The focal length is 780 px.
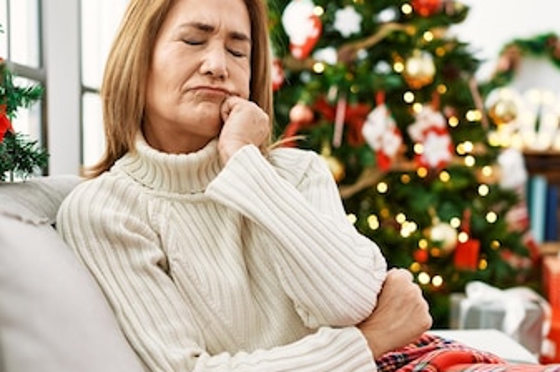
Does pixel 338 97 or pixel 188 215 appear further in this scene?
pixel 338 97

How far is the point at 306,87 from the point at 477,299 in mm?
978

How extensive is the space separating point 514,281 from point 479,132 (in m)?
0.63

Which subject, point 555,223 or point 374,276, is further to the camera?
point 555,223

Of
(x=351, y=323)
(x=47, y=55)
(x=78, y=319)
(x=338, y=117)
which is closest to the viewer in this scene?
(x=78, y=319)

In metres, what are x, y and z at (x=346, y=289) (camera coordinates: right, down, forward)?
(0.09, 0.14, 1.06)

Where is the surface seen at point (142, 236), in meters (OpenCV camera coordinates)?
(-0.19, 0.07, 1.08)

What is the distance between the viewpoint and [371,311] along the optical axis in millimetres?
1097

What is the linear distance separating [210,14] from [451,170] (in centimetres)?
184

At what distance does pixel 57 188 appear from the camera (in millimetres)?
1229

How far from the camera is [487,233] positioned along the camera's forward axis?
3.00 meters

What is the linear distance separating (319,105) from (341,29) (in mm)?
297

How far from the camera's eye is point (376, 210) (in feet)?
9.64

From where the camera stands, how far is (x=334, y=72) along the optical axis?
284cm

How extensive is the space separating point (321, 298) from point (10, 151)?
0.51 m

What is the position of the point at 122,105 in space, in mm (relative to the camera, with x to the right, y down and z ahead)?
(-263, -134, 1296)

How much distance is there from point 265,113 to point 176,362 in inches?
20.1

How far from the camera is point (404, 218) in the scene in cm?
289

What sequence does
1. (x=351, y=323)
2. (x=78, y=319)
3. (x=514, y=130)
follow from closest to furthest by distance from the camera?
1. (x=78, y=319)
2. (x=351, y=323)
3. (x=514, y=130)

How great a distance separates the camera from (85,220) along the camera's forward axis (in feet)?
3.45

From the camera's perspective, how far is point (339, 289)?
106 centimetres

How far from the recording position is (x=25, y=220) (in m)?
0.80

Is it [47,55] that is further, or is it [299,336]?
[47,55]
